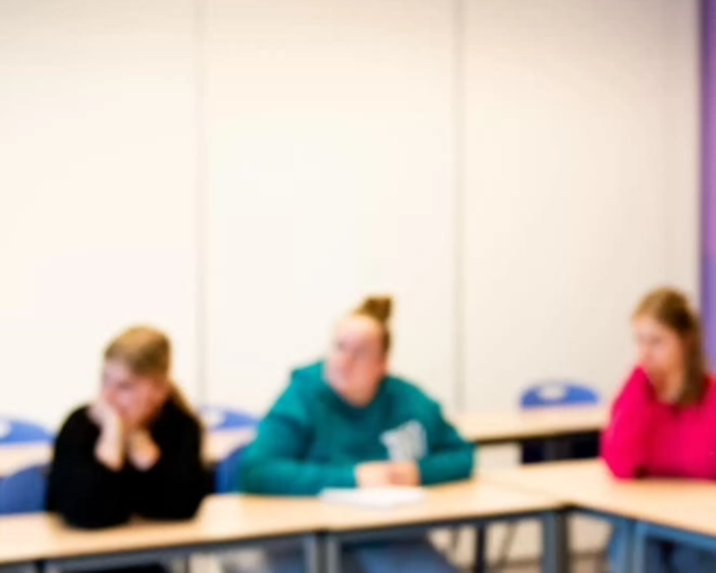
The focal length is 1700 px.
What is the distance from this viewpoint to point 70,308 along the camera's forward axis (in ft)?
20.4

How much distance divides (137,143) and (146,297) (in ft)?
1.86

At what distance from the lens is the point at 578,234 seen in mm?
7305

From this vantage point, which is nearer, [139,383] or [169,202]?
[139,383]

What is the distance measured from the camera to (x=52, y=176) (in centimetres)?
618

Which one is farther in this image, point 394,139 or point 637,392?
point 394,139

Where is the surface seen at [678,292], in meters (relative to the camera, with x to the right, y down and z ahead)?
(0.93, 0.02, 4.88)

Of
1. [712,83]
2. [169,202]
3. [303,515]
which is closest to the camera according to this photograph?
[303,515]

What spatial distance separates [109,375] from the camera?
4.35 meters

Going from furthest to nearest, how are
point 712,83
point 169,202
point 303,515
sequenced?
point 712,83 > point 169,202 > point 303,515

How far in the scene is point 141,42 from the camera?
20.7 feet

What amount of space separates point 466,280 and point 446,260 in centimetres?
13

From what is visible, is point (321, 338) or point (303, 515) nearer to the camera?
point (303, 515)

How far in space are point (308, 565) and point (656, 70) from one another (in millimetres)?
3948

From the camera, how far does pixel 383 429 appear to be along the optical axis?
4.89 meters

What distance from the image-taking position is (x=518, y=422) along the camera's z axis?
590 centimetres

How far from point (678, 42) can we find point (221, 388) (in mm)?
2641

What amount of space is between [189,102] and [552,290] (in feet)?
5.97

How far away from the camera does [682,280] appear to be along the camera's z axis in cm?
759

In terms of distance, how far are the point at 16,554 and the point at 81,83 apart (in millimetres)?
2703

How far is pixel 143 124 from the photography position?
249 inches

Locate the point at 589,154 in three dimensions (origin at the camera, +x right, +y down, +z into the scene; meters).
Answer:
(1.00, -0.57, 7.31)

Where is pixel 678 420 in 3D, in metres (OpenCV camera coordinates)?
(0.91, 0.38, 4.80)
